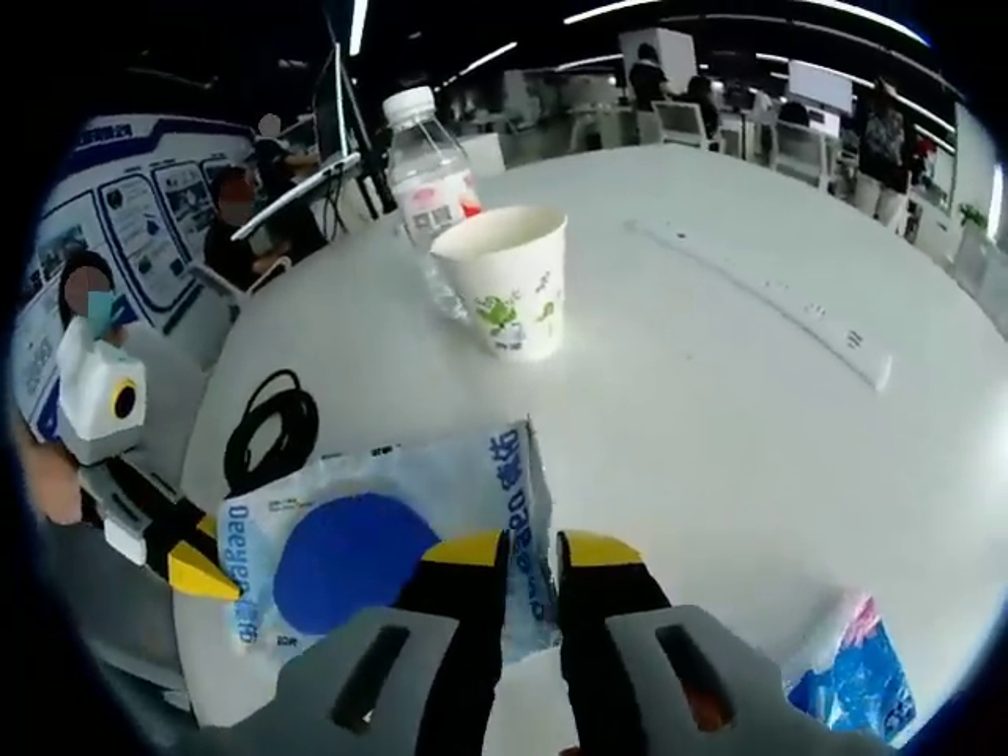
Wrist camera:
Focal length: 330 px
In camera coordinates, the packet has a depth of 15 cm.
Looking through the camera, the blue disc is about 12 cm away.
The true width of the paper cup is 6 cm.
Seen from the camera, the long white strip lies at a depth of 19 cm.
